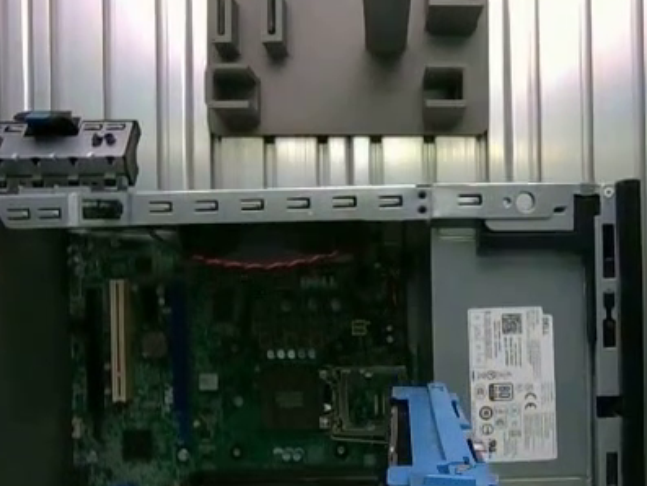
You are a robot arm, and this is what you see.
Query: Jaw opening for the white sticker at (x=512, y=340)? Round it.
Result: Just about 4 centimeters.
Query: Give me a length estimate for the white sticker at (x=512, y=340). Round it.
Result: I'd put the white sticker at (x=512, y=340) at 8 centimeters.
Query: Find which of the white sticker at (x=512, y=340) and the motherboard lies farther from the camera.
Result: The motherboard.
